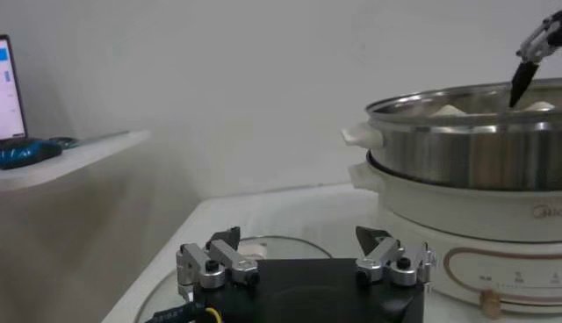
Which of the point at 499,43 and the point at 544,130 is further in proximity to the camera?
the point at 499,43

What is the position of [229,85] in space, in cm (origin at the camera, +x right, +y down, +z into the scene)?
(-13.0, -18.9, 69.2)

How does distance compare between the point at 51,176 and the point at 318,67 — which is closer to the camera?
the point at 51,176

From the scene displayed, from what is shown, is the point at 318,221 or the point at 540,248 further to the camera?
the point at 318,221

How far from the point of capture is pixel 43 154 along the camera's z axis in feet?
1.41

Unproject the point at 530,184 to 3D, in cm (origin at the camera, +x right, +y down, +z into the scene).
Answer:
(21.8, 1.8, 25.2)

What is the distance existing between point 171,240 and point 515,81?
2.120 feet

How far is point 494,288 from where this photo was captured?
0.29 meters

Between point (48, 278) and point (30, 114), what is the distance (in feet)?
1.69

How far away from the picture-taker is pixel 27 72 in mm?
714

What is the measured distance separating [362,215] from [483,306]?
0.914ft

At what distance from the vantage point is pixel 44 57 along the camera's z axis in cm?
70.1

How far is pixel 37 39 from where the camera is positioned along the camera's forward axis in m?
0.69

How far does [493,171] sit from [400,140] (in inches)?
3.66

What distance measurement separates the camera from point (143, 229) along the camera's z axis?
0.82 meters

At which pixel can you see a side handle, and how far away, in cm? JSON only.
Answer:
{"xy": [361, 136], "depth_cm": 36.5}

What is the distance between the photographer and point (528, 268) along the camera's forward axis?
277mm

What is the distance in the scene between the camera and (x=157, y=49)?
67.9 centimetres
